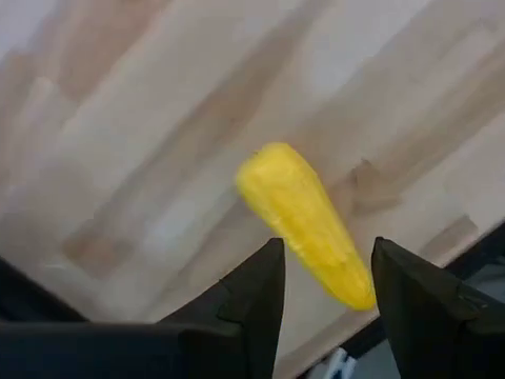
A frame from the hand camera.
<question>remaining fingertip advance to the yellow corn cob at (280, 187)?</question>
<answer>6.5 centimeters ahead.</answer>
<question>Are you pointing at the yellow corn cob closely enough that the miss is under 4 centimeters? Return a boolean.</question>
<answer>True</answer>
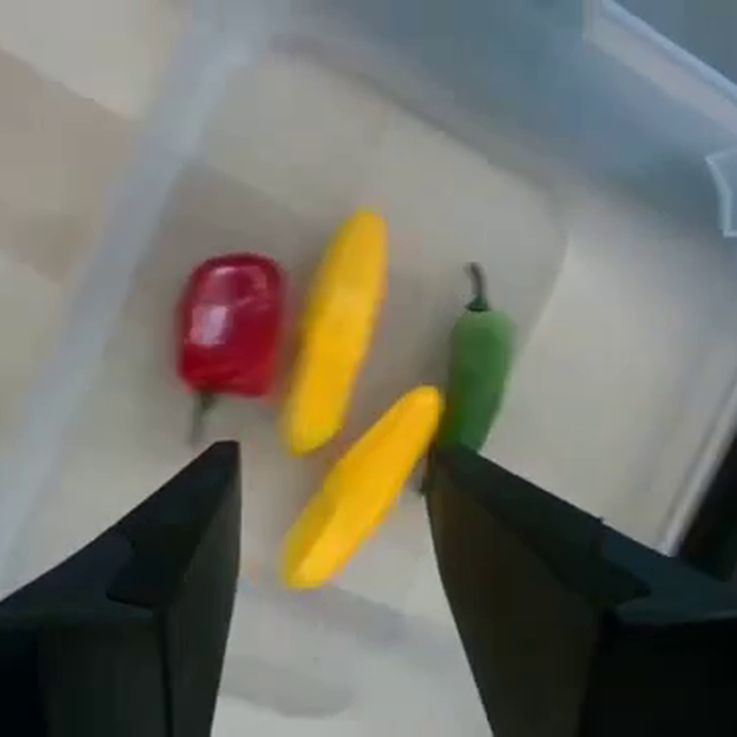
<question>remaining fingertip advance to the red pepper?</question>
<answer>5.3 centimeters ahead.</answer>
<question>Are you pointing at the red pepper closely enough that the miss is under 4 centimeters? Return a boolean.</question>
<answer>True</answer>
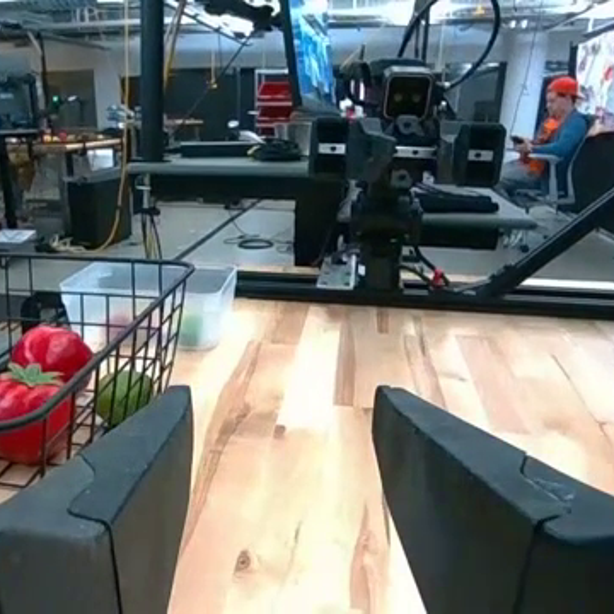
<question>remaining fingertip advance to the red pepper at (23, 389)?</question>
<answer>25.2 centimeters ahead.</answer>
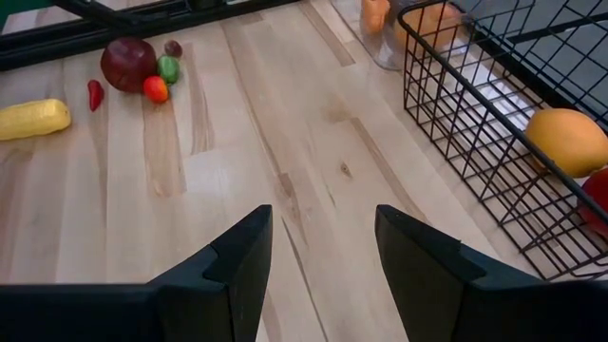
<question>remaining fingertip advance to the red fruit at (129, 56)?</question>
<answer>32.9 centimeters ahead.</answer>
